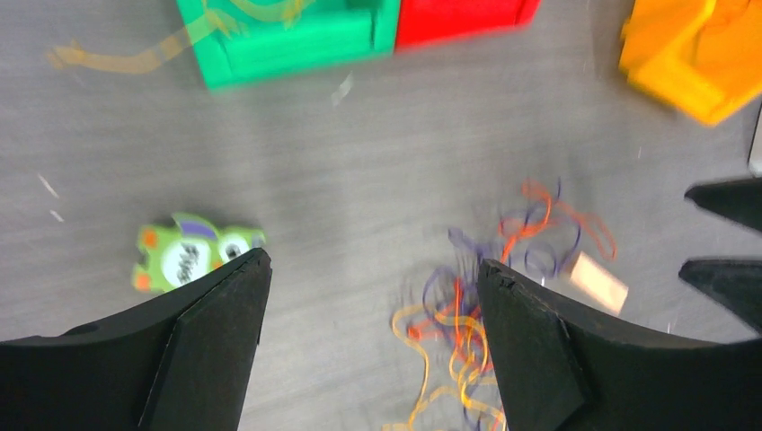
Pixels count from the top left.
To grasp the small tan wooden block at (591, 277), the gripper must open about 2.9 centimeters.
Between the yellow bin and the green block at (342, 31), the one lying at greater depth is the yellow bin.
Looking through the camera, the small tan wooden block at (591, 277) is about 35.2 centimeters away.
